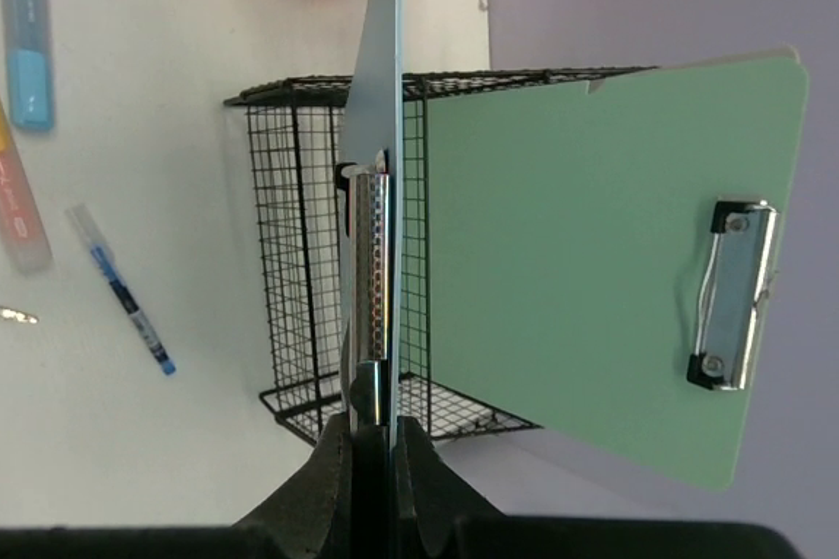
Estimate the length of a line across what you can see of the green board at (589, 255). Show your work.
Physical size ≈ 21.5 cm
Edge pixels: (556, 430), (623, 77)
Apparent size = sqrt((623 - 556)^2 + (430 - 77)^2) = 359 px
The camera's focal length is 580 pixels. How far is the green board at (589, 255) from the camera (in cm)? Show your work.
Depth = focal length * physical size / apparent size = 580 * 21.5 / 359 = 34.7 cm
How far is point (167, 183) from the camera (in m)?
0.425
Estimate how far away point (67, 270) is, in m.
0.399
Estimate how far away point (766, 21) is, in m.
0.395
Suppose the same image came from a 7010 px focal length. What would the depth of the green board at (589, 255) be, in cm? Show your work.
Depth = focal length * physical size / apparent size = 7010 * 21.5 / 359 = 419.8 cm
